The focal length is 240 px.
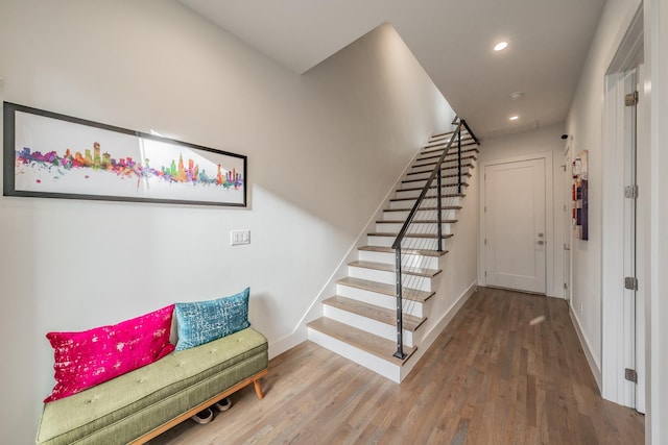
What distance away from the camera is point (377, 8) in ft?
5.79

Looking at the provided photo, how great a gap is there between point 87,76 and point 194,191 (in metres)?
0.81

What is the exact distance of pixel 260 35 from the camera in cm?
202

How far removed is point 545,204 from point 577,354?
2560mm

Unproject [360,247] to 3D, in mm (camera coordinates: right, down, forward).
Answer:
(371, 349, 3404)

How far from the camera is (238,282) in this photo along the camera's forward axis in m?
2.07

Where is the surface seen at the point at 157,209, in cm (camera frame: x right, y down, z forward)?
(-118, -8, 163)

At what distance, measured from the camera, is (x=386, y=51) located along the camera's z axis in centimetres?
409

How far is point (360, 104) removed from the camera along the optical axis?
11.3 feet

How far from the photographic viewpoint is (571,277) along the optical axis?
320 centimetres

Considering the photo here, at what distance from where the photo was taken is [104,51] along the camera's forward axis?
1.44m

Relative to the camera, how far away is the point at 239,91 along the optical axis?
207 cm

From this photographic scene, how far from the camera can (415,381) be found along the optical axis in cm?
198

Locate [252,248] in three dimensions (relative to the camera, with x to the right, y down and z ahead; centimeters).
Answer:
(-73, 23, 218)

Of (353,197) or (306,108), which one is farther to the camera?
(353,197)

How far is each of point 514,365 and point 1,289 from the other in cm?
345

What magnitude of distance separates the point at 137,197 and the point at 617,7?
319cm

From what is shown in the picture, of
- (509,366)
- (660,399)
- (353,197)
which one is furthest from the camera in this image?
(353,197)

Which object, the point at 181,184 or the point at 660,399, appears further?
the point at 181,184

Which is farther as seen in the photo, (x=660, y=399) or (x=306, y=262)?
(x=306, y=262)

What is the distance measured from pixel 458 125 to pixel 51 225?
14.6 ft

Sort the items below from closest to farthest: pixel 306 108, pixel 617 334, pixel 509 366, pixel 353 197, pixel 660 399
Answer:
1. pixel 660 399
2. pixel 617 334
3. pixel 509 366
4. pixel 306 108
5. pixel 353 197

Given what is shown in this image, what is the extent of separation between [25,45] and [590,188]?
3.91m
